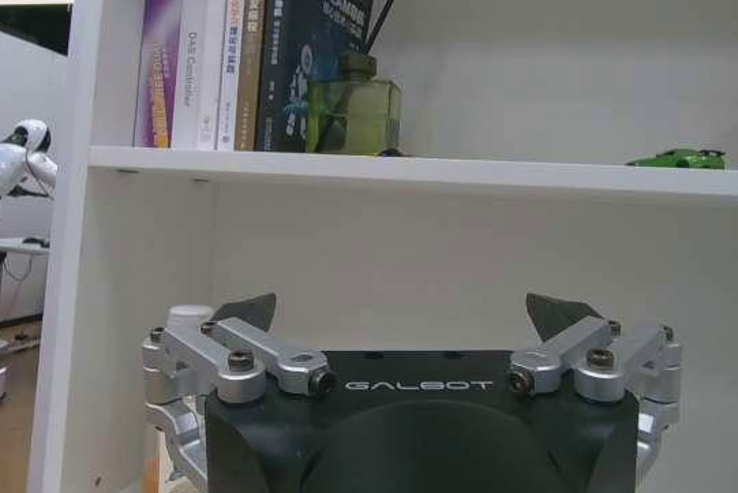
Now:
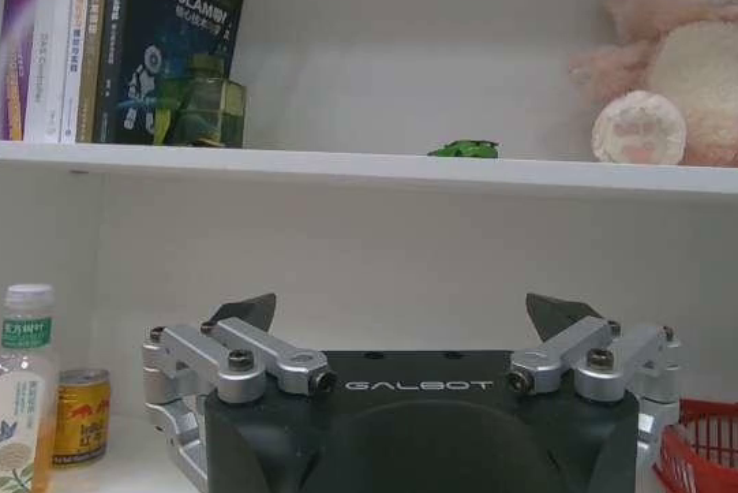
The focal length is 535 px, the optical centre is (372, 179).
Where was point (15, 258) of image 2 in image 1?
[149, 275]
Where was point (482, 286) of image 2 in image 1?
[648, 302]
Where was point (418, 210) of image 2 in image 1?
[575, 222]
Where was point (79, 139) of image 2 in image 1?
[239, 147]
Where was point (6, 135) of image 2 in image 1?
[150, 142]
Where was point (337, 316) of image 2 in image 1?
[486, 334]
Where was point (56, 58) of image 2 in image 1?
[210, 57]
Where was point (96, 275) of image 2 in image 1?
[211, 290]
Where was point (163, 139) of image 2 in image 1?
[315, 146]
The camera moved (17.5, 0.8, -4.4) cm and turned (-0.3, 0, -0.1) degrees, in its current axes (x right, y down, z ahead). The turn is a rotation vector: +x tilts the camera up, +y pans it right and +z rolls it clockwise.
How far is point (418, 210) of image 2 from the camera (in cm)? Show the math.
Match in image 1: (575, 222)
Lens distortion: small
Without the rotation = (575, 222) rotated by (0.3, 0, 0.1) degrees = (575, 220)
Shift in x = 575 − 418 = 157 px
Pixels from centre = 575 − 372 = 203 px
Depth = (focal length × move right − pixels from centre × move ahead) / shift = (535 × 17.5 − 203 × (-4.4)) / 157 = (9362.5 − (-893.2)) / 157 = 10255.7 / 157 = 65.3 cm
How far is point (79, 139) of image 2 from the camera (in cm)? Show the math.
Match in image 1: (239, 147)
Lens distortion: small
Without the rotation = (239, 147) rotated by (0.3, 0, 0.1) degrees = (239, 144)
Shift in x = 239 − 79 = 160 px
Pixels from centre = 239 − 372 = -133 px
Depth = (focal length × move right − pixels from centre × move ahead) / shift = (535 × 17.5 − (-133) × (-4.4)) / 160 = (9362.5 − 585.2) / 160 = 8777.3 / 160 = 54.9 cm
